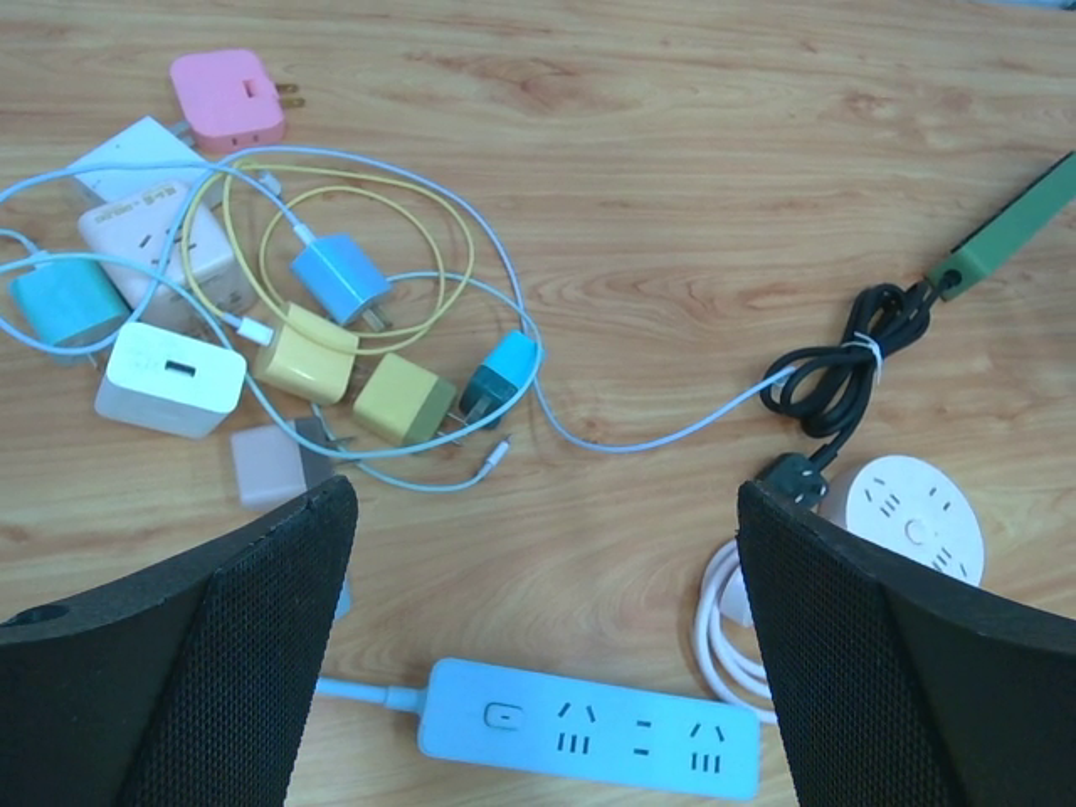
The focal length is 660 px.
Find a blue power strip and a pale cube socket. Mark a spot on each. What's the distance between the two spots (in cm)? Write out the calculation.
Blue power strip: at (589, 740), depth ≈ 31.6 cm
Pale cube socket: at (143, 236), depth ≈ 31.7 cm
Offset in the image plane ≈ 32.7 cm
Depth offset = 31.7 − 31.6 = 0.1 cm
Distance = √(offset in the image plane² + depth offset²) = √(32.7² + 0.1²) = 32.7 cm
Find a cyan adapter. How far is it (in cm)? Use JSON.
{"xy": [59, 303], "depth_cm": 32.4}
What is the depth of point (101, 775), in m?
0.07
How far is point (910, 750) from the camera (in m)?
0.08
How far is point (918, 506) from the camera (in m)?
0.41
